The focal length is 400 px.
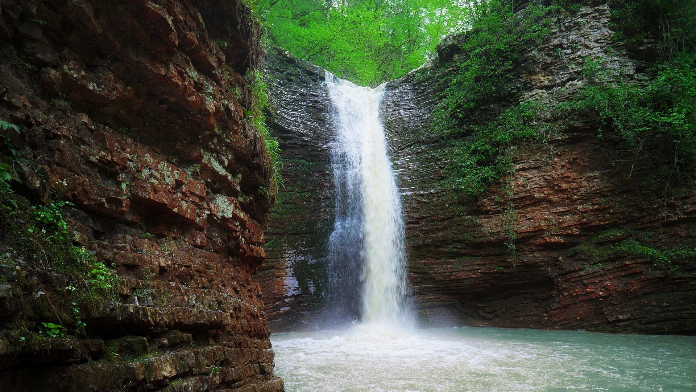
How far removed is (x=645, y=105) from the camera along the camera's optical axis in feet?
34.7

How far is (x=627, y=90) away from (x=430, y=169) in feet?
18.6

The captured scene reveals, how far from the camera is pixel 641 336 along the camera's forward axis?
9180mm

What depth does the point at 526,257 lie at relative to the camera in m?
10.8

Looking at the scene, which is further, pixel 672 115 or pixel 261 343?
pixel 672 115

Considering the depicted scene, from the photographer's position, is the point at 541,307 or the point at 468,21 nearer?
the point at 541,307

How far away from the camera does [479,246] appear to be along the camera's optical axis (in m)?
11.4

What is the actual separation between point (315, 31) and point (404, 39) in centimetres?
683

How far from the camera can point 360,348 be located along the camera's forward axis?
8766 mm

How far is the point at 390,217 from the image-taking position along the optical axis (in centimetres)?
1265

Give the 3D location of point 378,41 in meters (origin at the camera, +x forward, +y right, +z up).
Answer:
(20.48, 1.54, 7.87)

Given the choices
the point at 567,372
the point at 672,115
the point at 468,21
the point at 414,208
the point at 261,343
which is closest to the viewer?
the point at 261,343

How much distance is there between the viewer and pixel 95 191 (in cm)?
332

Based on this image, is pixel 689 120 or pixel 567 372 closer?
pixel 567 372

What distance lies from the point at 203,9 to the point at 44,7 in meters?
2.28

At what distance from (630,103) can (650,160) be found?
5.27 feet

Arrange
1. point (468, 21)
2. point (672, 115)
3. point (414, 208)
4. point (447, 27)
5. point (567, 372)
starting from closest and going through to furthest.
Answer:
point (567, 372) < point (672, 115) < point (414, 208) < point (468, 21) < point (447, 27)

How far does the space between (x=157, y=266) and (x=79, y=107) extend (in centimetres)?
155

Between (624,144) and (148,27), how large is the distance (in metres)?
11.3

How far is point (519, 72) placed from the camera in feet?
42.1

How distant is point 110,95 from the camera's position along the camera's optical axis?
3.67 m

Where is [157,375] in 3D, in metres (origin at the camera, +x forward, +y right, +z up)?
(3.08, -1.46, -1.37)

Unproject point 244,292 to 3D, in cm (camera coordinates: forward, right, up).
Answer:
(553, -142, -132)
